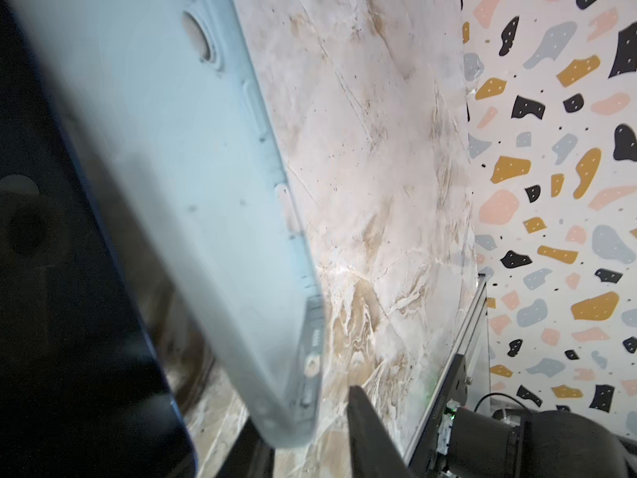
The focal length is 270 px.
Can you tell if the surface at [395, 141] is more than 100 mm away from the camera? yes
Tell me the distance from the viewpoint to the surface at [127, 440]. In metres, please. 0.077 m
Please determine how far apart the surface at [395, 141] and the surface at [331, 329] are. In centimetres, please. 15.4 cm
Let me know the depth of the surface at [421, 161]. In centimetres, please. 27.3 cm
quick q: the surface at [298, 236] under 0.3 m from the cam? yes
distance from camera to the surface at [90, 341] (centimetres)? 7.1 cm
